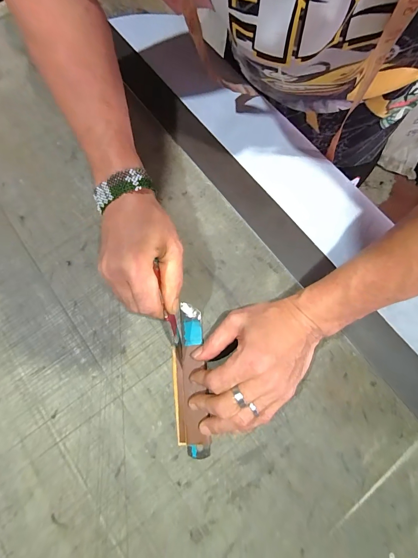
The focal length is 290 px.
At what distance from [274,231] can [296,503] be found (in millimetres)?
291

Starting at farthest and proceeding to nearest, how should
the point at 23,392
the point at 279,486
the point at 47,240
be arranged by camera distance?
the point at 47,240 → the point at 23,392 → the point at 279,486

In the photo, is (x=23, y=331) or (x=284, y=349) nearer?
(x=284, y=349)

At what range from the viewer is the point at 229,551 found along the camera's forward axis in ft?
0.903

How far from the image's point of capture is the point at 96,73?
10.59 inches

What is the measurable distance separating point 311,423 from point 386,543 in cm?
12.2

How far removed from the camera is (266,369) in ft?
0.833

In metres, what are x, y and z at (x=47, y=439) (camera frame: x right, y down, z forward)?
(-0.170, 0.168, 0.303)

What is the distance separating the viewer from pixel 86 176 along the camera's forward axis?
387 mm

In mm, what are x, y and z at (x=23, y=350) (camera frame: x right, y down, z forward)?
(-212, 82, 328)

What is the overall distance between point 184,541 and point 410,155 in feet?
5.057

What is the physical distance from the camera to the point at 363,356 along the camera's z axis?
12.50 inches

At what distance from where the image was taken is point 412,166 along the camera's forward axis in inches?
49.92

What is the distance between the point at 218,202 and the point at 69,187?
0.200 meters

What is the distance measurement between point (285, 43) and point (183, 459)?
0.378 metres

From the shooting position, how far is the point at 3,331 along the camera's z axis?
0.335 m

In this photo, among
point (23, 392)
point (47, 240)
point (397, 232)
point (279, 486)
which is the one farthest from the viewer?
point (47, 240)

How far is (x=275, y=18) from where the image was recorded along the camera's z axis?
19.9 cm

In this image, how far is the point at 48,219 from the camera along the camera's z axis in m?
0.371

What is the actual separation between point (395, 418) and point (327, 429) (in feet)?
0.245

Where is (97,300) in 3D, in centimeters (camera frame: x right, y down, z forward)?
(-13.2, 2.5, 34.3)

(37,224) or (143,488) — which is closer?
(143,488)

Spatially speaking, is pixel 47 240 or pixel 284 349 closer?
pixel 284 349
